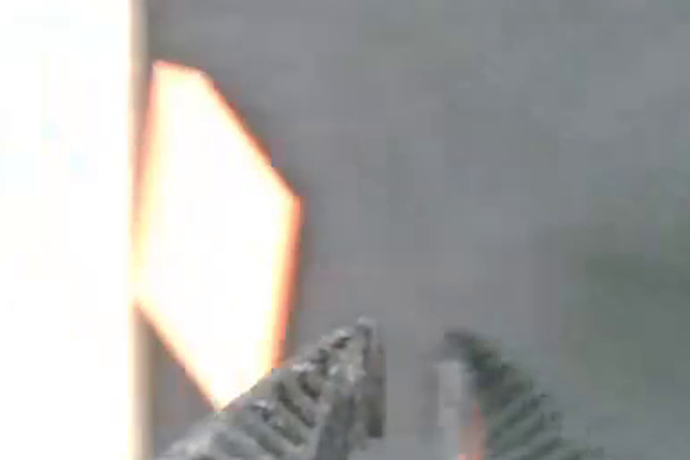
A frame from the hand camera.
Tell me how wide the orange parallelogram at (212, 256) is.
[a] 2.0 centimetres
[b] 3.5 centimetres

b

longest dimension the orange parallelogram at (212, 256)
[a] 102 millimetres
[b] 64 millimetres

b

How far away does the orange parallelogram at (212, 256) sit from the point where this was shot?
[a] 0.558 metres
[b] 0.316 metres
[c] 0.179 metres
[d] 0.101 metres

c

